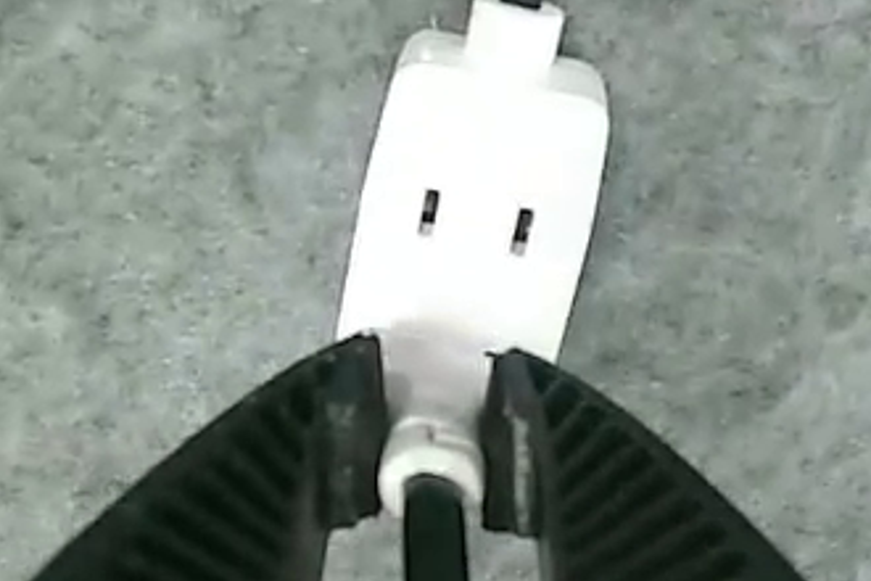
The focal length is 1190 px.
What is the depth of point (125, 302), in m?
0.171
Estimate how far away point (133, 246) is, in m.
0.167
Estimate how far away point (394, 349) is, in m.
0.143
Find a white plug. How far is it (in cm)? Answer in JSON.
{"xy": [481, 191], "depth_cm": 14.6}
